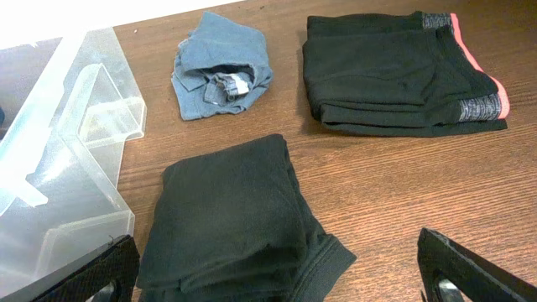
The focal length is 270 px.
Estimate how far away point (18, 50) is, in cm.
50.3
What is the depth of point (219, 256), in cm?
17.8
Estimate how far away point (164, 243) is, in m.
0.193
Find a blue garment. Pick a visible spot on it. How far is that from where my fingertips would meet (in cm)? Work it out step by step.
Where the fingertips would meet: at (265, 250), depth ≈ 9.5 cm
Blue garment: at (222, 71), depth ≈ 32.0 cm
Forward = object depth - fingertip depth = 32.0 - 9.5 = 22.5 cm
Right of the fingertips ≈ -5.1 cm
Down from the fingertips ≈ -12.7 cm
Total distance = √(forward² + right² + down²) = √(22.5² + (-5.1)² + (-12.7)²) = 26.3 cm
